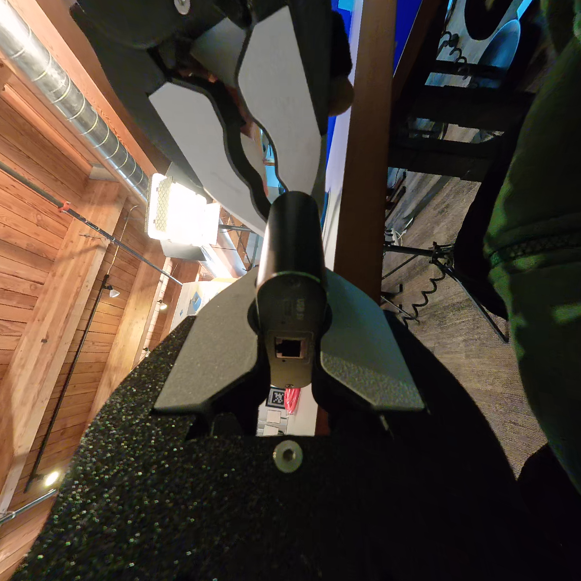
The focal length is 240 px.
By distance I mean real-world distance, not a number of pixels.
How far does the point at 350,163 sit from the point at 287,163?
8.7 centimetres

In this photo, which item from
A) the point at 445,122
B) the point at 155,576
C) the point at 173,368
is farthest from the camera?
the point at 445,122

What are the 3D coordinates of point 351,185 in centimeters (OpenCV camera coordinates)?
(4.3, -7.4, 17.4)

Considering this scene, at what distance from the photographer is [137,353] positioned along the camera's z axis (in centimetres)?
349.4

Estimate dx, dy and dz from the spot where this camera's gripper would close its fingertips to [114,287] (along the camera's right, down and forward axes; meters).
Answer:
(-2.459, -0.034, 3.264)

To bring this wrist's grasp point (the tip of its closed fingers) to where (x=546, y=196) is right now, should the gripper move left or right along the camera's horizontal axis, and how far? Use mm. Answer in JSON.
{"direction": "right", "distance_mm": 119}

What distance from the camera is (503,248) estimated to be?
0.131 m

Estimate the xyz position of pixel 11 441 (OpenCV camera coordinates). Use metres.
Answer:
(-2.391, 1.289, 2.088)

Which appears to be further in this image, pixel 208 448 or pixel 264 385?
pixel 264 385

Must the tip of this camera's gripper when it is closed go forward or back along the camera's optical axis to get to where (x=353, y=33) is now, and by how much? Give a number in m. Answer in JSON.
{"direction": "forward", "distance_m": 0.158}

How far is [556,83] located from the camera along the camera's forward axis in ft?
0.374

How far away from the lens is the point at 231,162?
0.116m

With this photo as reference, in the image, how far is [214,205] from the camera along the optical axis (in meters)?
1.015

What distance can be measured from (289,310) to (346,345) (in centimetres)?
2.3

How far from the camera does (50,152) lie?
234.3 centimetres

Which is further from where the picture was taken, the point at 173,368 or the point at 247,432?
the point at 247,432

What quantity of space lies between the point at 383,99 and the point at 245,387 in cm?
23.4

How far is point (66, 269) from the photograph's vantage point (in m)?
2.502

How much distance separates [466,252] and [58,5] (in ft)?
10.078

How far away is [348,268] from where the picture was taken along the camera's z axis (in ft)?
0.519

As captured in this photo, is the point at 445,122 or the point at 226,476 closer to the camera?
the point at 226,476

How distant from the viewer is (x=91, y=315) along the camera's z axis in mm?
3033

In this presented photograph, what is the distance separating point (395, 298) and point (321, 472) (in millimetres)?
2327

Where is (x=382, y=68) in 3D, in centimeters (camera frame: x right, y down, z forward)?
(7.6, -18.3, 20.1)

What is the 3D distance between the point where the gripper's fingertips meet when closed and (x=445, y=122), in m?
0.853

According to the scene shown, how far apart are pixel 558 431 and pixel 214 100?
0.606 feet

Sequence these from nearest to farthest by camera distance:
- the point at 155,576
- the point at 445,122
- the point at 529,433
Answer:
1. the point at 155,576
2. the point at 445,122
3. the point at 529,433
